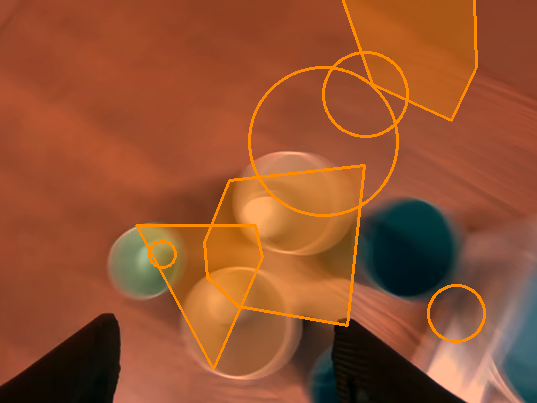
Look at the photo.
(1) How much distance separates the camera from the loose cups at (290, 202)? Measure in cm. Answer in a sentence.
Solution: The loose cups at (290, 202) has a depth from the camera of 45.6 centimeters.
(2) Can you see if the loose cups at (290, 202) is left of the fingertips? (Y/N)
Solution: N
